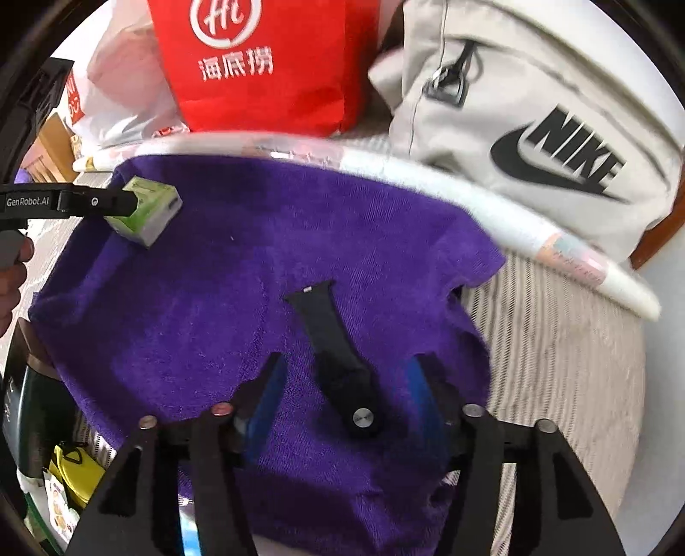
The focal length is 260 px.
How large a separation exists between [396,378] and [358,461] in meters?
0.049

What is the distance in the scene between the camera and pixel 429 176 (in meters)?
0.165

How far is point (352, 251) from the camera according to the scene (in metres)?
0.169

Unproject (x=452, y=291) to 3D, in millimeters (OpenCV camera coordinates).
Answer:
(50, 0, 119)

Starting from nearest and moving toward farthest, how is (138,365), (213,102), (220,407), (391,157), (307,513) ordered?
(220,407)
(307,513)
(138,365)
(391,157)
(213,102)

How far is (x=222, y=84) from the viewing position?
0.614 feet

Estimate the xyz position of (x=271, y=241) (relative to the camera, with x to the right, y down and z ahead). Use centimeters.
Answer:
(-5.3, -3.4, 17.4)

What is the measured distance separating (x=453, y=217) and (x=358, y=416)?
12.9 centimetres

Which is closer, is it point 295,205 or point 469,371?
point 469,371

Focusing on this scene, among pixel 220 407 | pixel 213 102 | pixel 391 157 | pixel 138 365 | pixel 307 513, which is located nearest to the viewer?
pixel 220 407

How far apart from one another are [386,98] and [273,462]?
0.927ft

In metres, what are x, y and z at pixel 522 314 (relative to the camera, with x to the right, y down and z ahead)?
(0.129, 0.018, 0.164)

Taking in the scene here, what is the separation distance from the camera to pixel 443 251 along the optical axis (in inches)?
5.71

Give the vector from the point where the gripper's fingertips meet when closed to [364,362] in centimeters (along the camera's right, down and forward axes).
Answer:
(0.8, 0.2, 1.1)

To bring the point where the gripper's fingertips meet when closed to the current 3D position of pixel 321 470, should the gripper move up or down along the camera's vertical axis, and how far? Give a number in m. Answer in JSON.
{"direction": "down", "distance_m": 0.055}

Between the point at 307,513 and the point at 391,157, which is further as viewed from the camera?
the point at 391,157

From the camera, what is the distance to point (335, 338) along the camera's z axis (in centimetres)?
14.7

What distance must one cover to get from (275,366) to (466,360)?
83mm

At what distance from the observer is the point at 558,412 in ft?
0.431

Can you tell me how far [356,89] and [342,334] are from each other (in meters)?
0.221

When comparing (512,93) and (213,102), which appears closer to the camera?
(512,93)

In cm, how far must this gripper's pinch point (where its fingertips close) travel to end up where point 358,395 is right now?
1.9

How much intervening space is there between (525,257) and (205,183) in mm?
272

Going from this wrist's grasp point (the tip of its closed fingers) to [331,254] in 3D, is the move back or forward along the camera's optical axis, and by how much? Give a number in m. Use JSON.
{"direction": "forward", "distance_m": 0.040}

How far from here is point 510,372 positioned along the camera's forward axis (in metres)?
0.146

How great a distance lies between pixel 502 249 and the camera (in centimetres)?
18.6

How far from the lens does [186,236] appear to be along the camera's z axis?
177 mm
